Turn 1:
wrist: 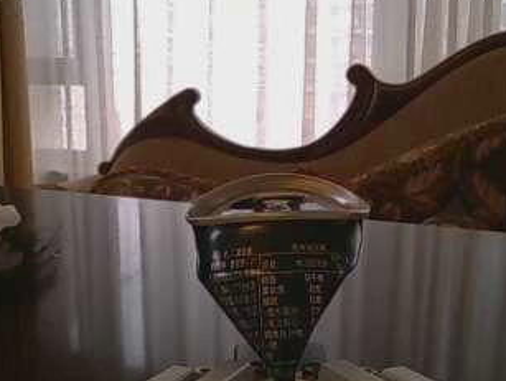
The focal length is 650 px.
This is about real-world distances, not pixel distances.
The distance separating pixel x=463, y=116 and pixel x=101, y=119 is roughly 1.70 m.
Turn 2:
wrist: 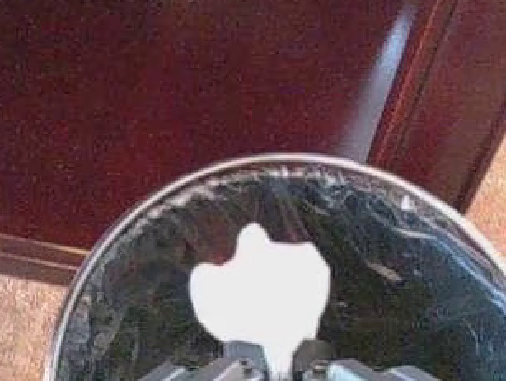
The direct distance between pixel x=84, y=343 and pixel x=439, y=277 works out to 0.17 m.
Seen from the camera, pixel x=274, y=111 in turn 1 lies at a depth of 2.57 m.
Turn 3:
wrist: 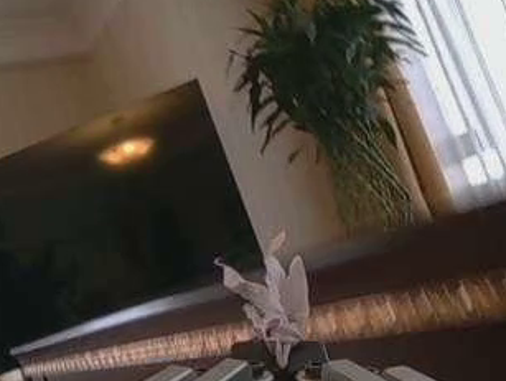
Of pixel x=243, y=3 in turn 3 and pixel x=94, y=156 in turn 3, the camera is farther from pixel x=243, y=3 in turn 3.
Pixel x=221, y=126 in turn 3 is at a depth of 3.11 m.
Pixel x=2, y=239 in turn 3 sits 2.88 m from the camera.
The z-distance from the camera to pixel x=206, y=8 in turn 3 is 3.23 m.
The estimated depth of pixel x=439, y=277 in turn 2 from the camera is 0.32 m.
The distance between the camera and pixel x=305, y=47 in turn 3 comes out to 2.30 m.
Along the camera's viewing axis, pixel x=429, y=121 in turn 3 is 2.98 m out.
